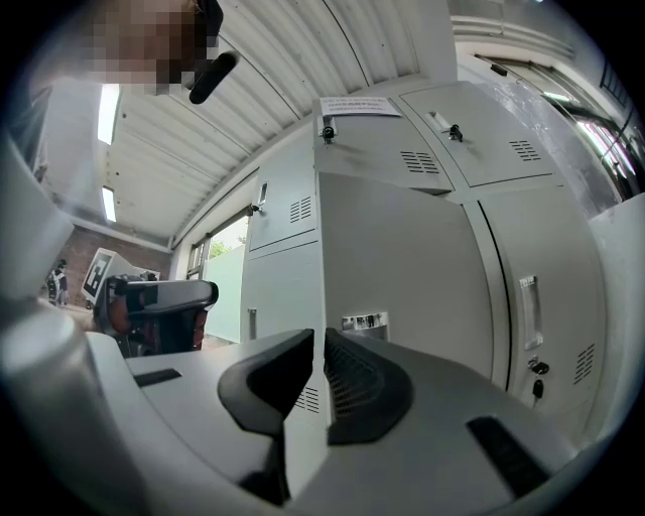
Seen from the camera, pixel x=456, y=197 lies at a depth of 21.3 centimetres.
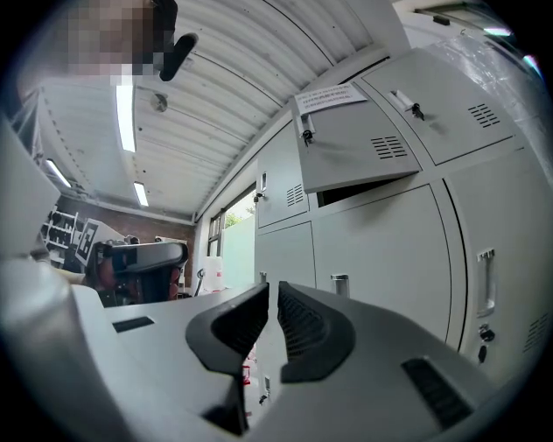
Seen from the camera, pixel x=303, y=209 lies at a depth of 39.7 centimetres.
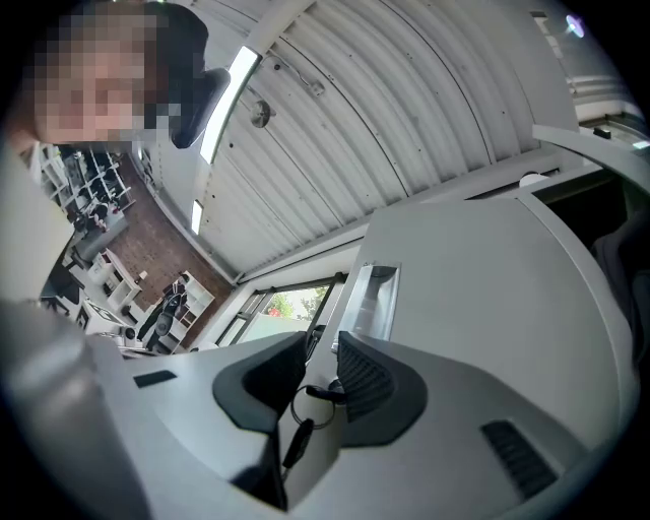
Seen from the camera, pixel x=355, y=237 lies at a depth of 144.3 centimetres.
